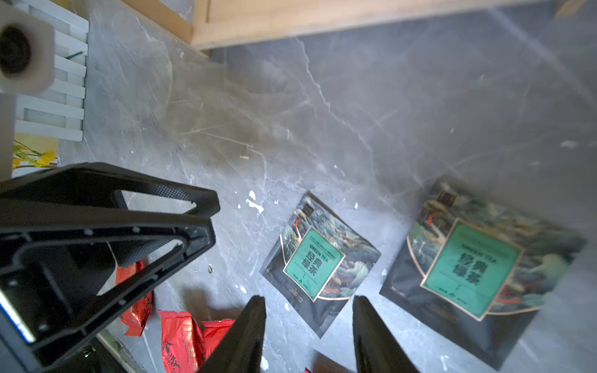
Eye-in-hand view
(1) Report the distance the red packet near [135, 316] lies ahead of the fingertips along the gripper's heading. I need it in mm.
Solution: 112
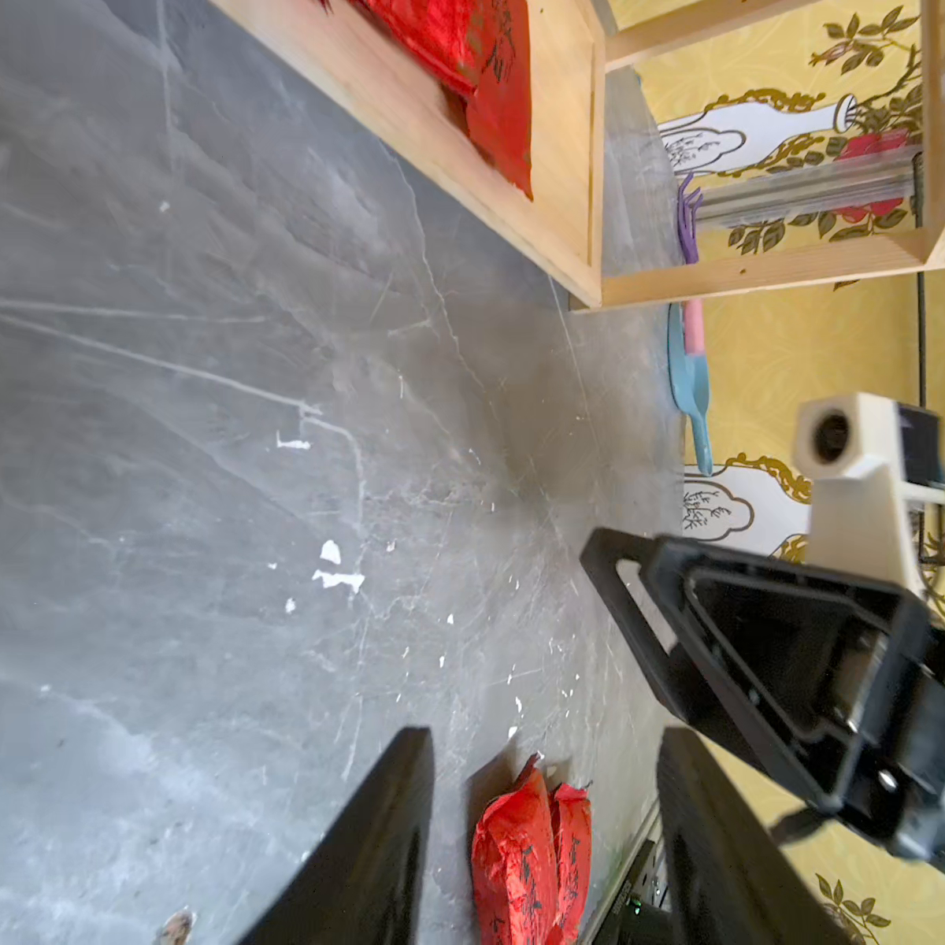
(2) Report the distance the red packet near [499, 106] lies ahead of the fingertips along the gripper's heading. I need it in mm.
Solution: 194
